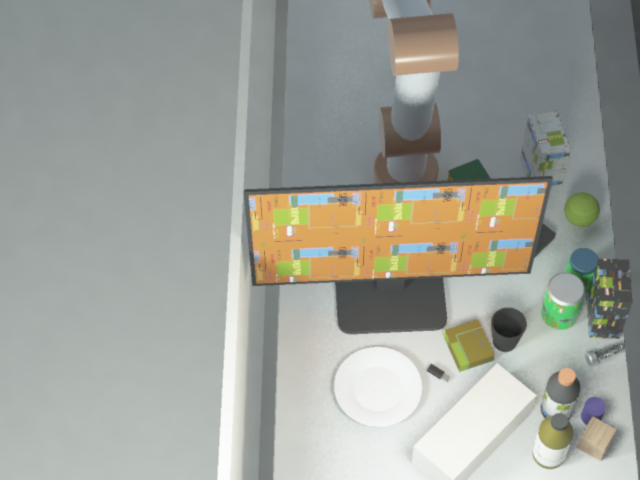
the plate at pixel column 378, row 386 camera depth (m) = 2.90
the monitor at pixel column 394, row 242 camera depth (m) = 2.82
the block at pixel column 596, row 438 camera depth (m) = 2.79
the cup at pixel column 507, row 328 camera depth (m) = 2.96
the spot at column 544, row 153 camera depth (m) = 2.99
